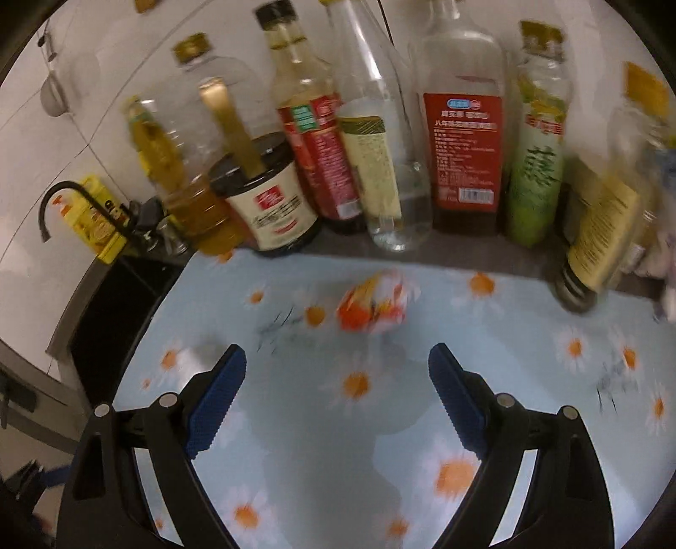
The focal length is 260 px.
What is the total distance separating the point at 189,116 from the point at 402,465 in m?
0.369

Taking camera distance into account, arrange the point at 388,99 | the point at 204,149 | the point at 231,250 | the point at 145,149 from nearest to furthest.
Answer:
the point at 388,99, the point at 145,149, the point at 204,149, the point at 231,250

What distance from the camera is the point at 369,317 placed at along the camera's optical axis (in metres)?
0.178

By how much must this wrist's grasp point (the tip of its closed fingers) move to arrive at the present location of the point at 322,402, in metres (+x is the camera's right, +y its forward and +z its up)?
(-0.011, 0.052, -0.056)

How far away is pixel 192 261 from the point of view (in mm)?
348

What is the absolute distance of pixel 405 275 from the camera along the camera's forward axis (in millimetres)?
227

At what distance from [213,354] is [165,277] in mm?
212

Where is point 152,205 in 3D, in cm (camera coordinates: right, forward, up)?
(-40.0, 44.9, 16.3)

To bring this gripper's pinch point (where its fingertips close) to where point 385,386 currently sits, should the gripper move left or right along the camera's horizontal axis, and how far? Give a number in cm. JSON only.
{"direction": "right", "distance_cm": 3.6}

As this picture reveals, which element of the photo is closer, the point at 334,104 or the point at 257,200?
the point at 334,104

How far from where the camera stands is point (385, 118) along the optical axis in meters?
0.144

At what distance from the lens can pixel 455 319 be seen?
18.8 cm

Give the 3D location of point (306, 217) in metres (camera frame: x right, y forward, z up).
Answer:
(-0.030, 0.271, 0.067)

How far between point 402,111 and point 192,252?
0.360 metres

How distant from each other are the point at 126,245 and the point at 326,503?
0.729m

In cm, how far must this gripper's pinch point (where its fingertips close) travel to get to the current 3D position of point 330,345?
8.2

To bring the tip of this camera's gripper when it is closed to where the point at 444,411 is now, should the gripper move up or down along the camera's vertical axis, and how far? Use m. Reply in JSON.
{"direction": "down", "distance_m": 0.054}

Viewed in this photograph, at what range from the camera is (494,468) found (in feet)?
0.142

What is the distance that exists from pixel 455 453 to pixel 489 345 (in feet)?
0.275

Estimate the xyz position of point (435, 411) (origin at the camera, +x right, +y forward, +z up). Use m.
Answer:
(0.069, 0.153, -0.091)

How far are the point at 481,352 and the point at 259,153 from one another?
0.253 metres

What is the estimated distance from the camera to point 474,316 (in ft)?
0.604

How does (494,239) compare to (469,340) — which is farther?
(494,239)

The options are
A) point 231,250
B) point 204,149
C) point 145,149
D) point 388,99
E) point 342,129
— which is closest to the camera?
point 388,99

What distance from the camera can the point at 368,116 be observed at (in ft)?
0.470

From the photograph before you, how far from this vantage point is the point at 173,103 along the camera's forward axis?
0.610 feet

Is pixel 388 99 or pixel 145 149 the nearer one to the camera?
pixel 388 99
